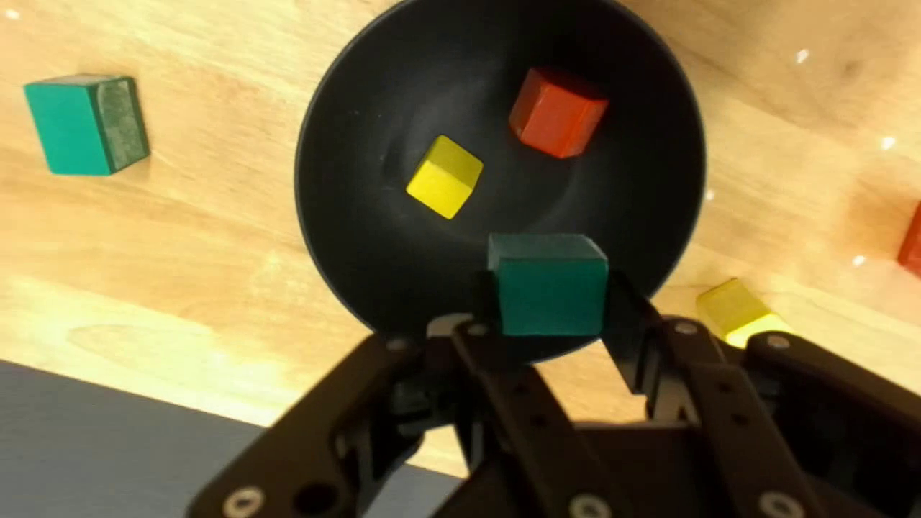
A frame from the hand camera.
<question>For the red block seen at (557, 114) and the green cube seen at (553, 298), whose distance to the camera is larger?</question>
<answer>the red block</answer>
<question>The yellow cube seen at (445, 176) less wide than 1.4 cm?</question>
<answer>no</answer>
<question>How far is the yellow cube seen at (445, 176) from where the picture was taken?</question>
<answer>25.6 cm</answer>
